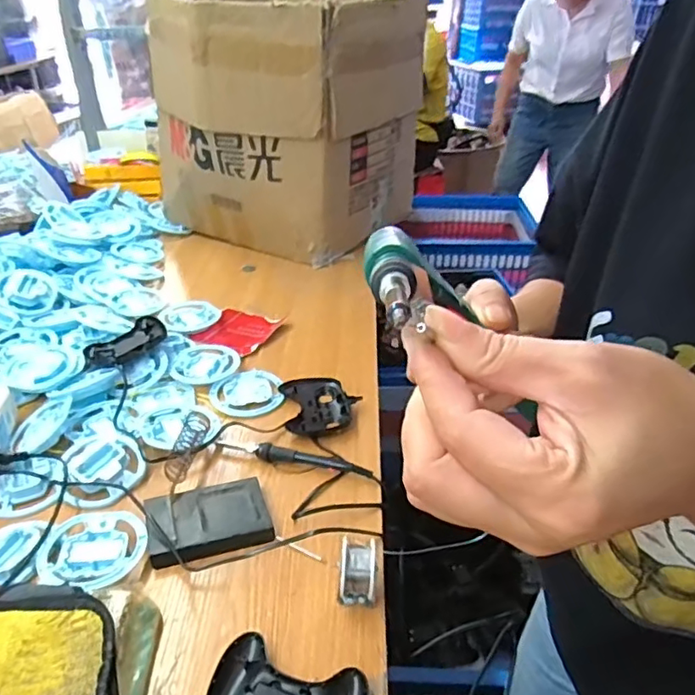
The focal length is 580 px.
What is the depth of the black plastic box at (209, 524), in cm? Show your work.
Edge pixels: (147, 537), (269, 510)
Real span: about 13.4 cm
Span in the image = sqrt((269 - 147)^2 + (537 - 510)^2) = 125 px
Distance from the camera = focal length * real span / span in the image = 580 * 13.4 / 125 = 62.2 cm
